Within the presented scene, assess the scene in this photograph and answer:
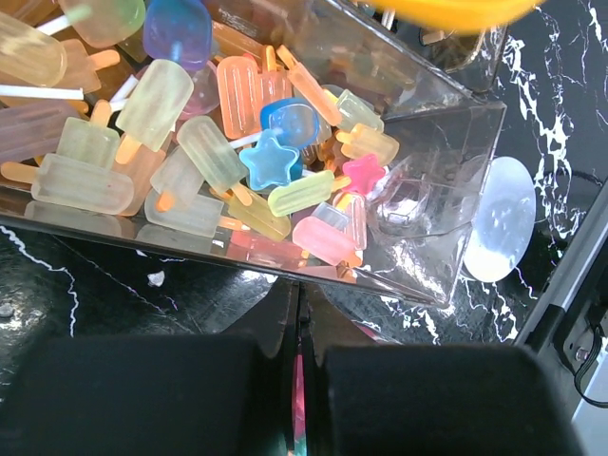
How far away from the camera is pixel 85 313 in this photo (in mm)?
137

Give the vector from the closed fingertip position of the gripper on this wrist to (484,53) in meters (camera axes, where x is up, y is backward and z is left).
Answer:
(0.131, -0.081, -0.114)

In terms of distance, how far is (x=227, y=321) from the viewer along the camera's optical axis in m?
0.089

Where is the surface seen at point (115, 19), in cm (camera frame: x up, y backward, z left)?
(6.3, -10.8, 5.6)

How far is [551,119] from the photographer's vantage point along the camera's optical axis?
0.280 meters

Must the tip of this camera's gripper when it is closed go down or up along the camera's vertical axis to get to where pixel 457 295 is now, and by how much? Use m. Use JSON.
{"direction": "down", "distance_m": 0.025}

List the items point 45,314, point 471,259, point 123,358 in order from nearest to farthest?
1. point 123,358
2. point 45,314
3. point 471,259

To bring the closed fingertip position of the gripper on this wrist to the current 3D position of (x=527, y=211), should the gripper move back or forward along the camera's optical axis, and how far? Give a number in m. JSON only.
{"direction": "forward", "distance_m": 0.110}

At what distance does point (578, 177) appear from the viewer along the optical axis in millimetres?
317

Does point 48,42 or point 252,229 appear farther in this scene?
point 252,229

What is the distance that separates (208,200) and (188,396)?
0.098 metres

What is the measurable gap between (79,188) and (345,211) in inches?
3.88

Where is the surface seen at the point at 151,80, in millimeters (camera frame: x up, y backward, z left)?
(47, -114, 48)

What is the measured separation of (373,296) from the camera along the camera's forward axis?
0.697ft

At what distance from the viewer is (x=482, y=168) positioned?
0.131m

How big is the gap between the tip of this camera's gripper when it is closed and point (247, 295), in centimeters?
3.4

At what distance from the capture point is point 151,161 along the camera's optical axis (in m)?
0.120

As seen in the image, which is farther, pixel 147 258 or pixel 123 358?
pixel 147 258

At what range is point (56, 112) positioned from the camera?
0.107 metres

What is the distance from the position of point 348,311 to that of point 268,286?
0.031 m

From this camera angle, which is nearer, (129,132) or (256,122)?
(129,132)

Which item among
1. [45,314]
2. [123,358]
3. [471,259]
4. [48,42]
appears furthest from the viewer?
[471,259]

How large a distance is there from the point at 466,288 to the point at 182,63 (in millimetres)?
226

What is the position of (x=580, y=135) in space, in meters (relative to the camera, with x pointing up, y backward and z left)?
(0.081, -0.307, -0.231)

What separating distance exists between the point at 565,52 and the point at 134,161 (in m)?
0.318

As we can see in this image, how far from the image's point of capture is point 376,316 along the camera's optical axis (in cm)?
21.5
